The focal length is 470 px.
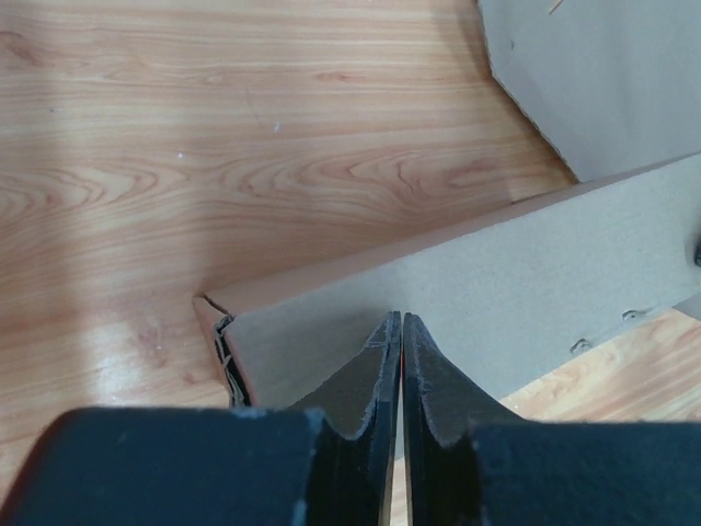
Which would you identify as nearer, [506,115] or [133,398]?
[133,398]

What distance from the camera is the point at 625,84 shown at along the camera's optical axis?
44.1 centimetres

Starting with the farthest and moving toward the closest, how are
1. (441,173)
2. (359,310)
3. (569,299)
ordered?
(441,173)
(569,299)
(359,310)

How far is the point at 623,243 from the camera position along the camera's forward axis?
7.38 inches

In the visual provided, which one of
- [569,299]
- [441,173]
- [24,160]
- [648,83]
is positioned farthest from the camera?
[648,83]

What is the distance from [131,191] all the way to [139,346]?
0.308 ft

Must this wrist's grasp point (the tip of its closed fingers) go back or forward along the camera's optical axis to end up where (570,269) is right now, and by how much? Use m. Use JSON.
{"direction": "forward", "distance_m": 0.029}

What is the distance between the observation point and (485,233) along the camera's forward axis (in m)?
0.167

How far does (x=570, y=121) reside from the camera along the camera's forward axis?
0.415 metres

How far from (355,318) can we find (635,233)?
0.431 feet

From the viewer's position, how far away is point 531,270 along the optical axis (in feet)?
0.561

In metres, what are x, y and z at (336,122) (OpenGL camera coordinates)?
(-0.009, 0.101, -0.344)

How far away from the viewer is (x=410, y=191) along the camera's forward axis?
1.185 feet

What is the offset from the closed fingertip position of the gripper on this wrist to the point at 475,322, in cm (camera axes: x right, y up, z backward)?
(2.8, -0.2, -1.2)

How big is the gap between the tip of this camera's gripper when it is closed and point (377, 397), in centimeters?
6.5

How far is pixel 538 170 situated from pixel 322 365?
0.332 meters

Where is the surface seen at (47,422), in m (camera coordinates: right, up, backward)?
(-0.168, -0.090, -0.283)

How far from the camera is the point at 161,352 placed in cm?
30.3

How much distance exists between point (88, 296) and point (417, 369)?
25.4cm

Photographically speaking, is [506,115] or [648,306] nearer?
[648,306]

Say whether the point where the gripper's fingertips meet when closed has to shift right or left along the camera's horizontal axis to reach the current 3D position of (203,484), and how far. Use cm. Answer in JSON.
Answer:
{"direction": "left", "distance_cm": 2.5}

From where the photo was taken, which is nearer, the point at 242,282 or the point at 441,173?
the point at 242,282

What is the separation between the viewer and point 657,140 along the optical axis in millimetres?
454

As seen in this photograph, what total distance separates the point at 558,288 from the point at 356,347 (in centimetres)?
8.4

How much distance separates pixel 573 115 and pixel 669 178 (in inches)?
9.61

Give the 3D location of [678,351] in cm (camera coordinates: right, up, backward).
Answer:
(34.6, -9.3, -46.0)

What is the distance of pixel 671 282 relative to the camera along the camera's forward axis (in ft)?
0.637
